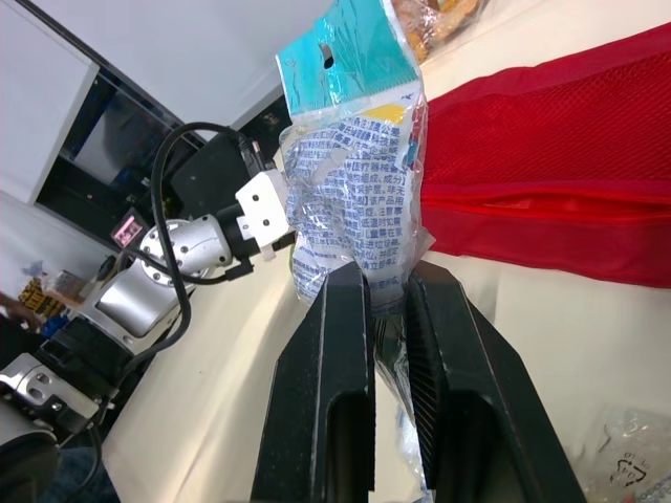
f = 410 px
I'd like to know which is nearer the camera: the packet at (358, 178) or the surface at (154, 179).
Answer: the packet at (358, 178)
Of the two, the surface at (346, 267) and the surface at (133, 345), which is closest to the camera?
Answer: the surface at (346, 267)
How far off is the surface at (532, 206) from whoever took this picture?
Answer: roughly 25.9 cm
